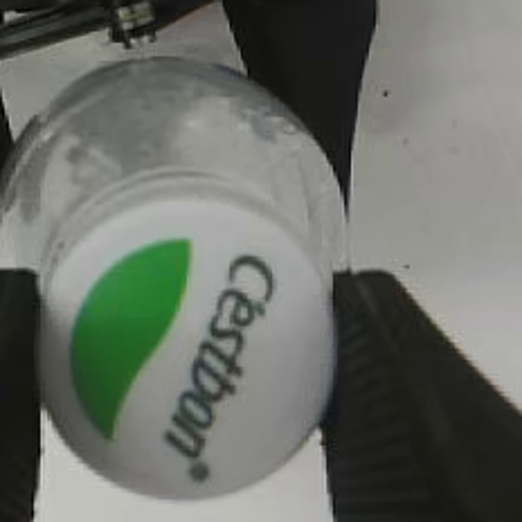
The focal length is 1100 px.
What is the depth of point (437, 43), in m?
0.289
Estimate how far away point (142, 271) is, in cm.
11.2
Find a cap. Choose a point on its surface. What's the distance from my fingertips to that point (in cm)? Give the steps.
Where the fingertips would meet: pixel (188, 358), depth: about 12.1 cm
Cap: pixel (183, 361), depth: about 11.3 cm
Forward = object depth - fingertip depth = 11.3 - 12.1 = -0.8 cm
Right of the fingertips: about 0.0 cm
Down from the fingertips: about -0.1 cm
Straight-line distance = sqrt(forward^2 + right^2 + down^2) = sqrt((-0.8)^2 + 0.0^2 + (-0.1)^2) = 0.8 cm
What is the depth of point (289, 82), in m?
0.211
